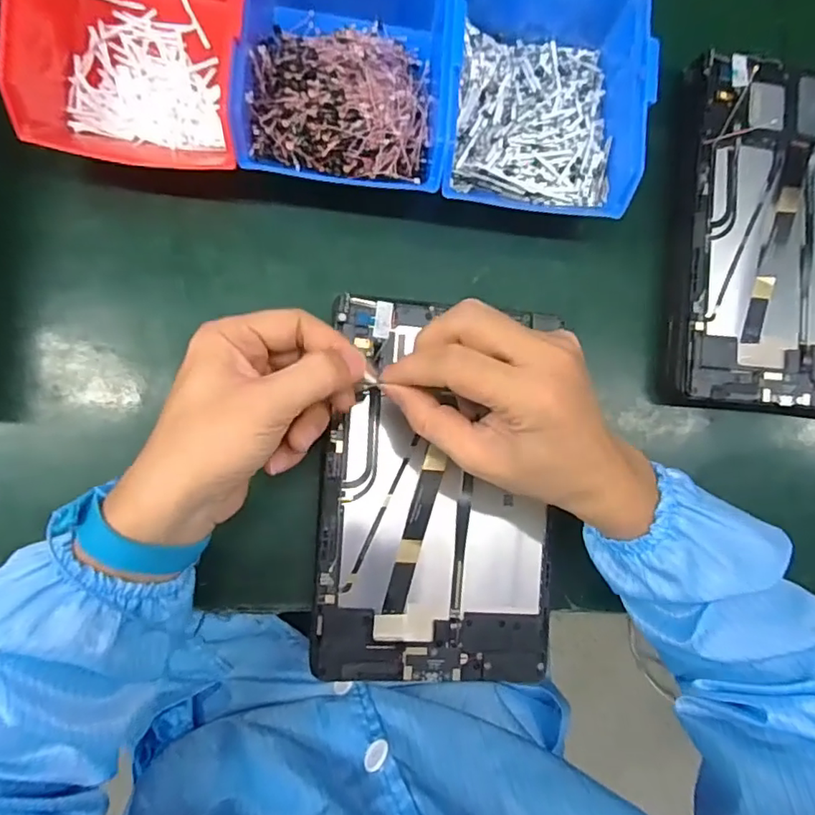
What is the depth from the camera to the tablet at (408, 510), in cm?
36.4
